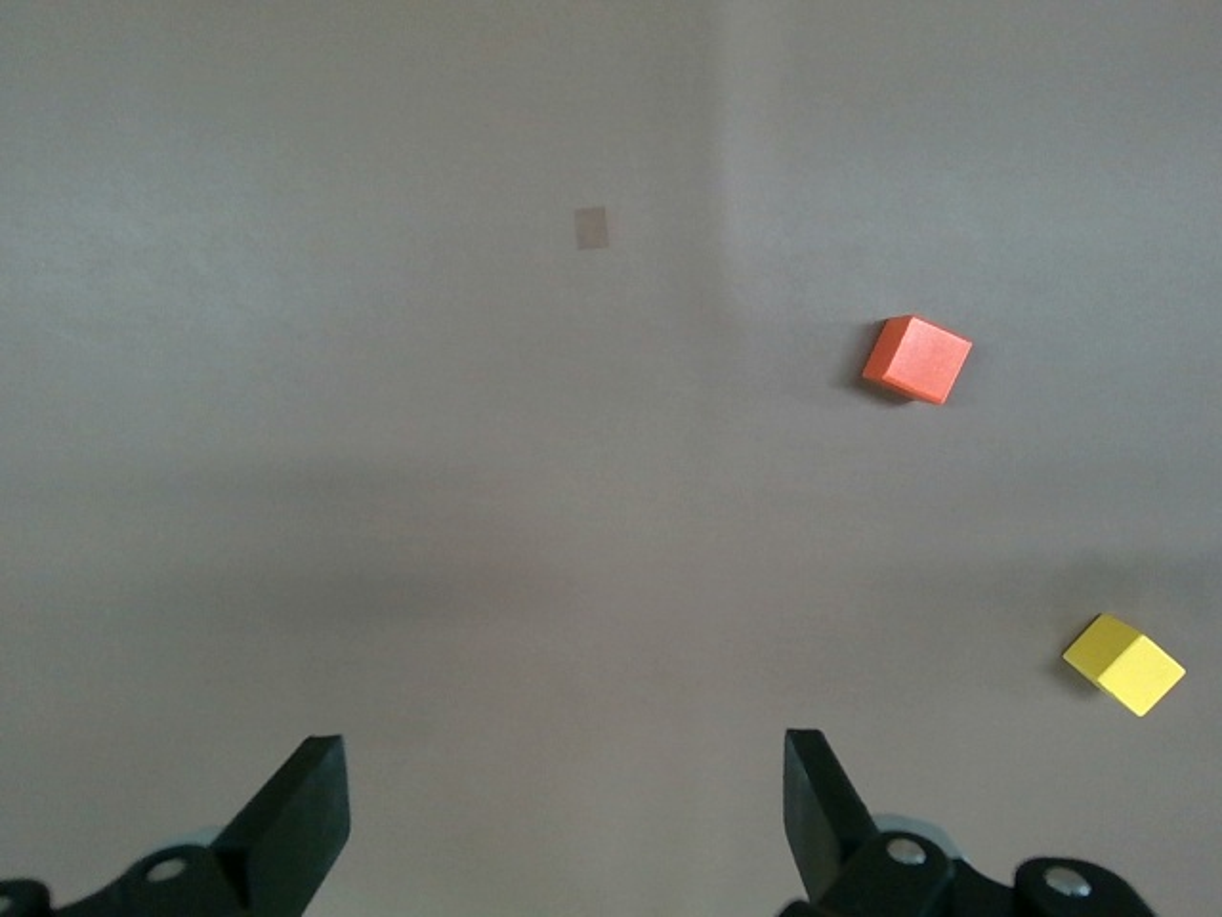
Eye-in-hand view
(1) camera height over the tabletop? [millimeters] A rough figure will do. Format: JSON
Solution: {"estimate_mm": 570}
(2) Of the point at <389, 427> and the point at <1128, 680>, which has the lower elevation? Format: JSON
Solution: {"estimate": "point at <389, 427>"}
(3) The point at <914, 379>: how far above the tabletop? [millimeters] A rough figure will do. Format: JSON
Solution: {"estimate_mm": 44}
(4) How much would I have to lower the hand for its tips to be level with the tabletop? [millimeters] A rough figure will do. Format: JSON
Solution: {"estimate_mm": 417}
